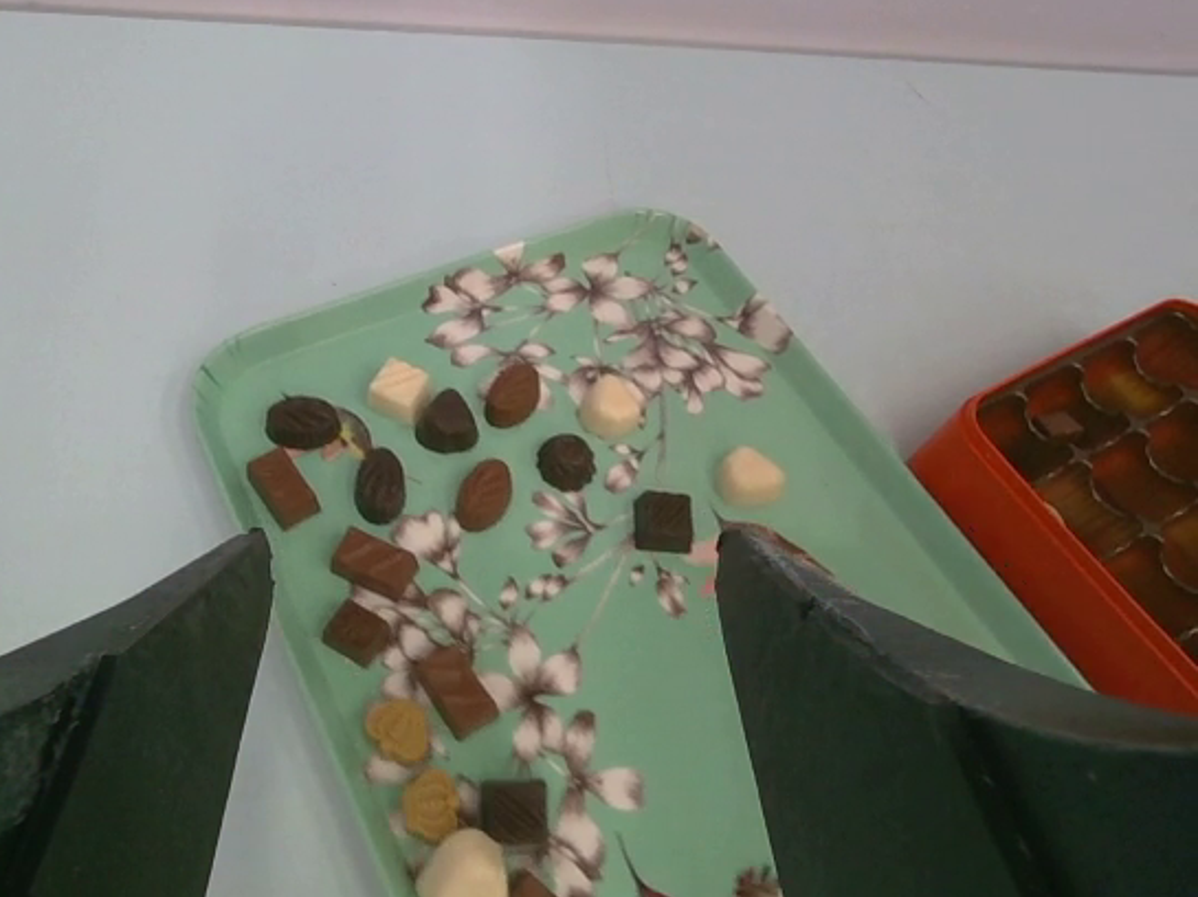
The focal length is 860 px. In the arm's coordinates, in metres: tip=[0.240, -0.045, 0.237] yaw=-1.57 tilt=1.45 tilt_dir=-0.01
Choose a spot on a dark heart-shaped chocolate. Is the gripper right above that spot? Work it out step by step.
Dark heart-shaped chocolate: at (447, 427)
Spot straight below the gripper: (450, 797)
Error right in the image ≈ -0.005 m
Error up in the image ≈ 0.166 m
Image right, in the arm's axes = (cos(yaw), sin(yaw)) = (cos(-1.57), sin(-1.57)) = (0.001, -1.000)
Image up, in the arm's axes = (-sin(yaw), cos(yaw)) = (1.000, 0.001)
Move = error right × image right + error up × image up = -0.005 × (0.001, -1.000) + 0.166 × (1.000, 0.001) = (0.166, 0.005) m
New position = tip + move = (0.240, -0.045) + (0.166, 0.005) = (0.406, -0.040) m
Length of the move = √(0.166² + 0.005²) = 0.166 m
Lined up (within 0.02 m)? 0.166 ≥ 0.02, so no
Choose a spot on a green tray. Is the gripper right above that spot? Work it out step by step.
Green tray: at (594, 632)
Spot straight below the gripper: (450, 797)
Error right in the image ≈ 0.063 m
Error up in the image ≈ 0.073 m
Image right, in the arm's axes = (cos(yaw), sin(yaw)) = (cos(-1.57), sin(-1.57)) = (0.001, -1.000)
Image up, in the arm's axes = (-sin(yaw), cos(yaw)) = (1.000, 0.001)
Move = error right × image right + error up × image up = 0.063 × (0.001, -1.000) + 0.073 × (1.000, 0.001) = (0.073, -0.063) m
New position = tip + move = (0.240, -0.045) + (0.073, -0.063) = (0.313, -0.108) m
Length of the move = √(0.073² + (-0.063)²) = 0.096 m
Lined up (within 0.02 m)? 0.096 ≥ 0.02, so no
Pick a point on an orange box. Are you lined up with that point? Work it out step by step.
Orange box: at (1062, 467)
Spot straight below the gripper: (450, 797)
Error right in the image ≈ 0.292 m
Error up in the image ≈ 0.148 m
Image right, in the arm's axes = (cos(yaw), sin(yaw)) = (cos(-1.57), sin(-1.57)) = (0.001, -1.000)
Image up, in the arm's axes = (-sin(yaw), cos(yaw)) = (1.000, 0.001)
Move = error right × image right + error up × image up = 0.292 × (0.001, -1.000) + 0.148 × (1.000, 0.001) = (0.148, -0.292) m
New position = tip + move = (0.240, -0.045) + (0.148, -0.292) = (0.388, -0.337) m
Length of the move = √(0.148² + (-0.292)²) = 0.327 m
Lined up (within 0.02 m)? 0.327 ≥ 0.02, so no
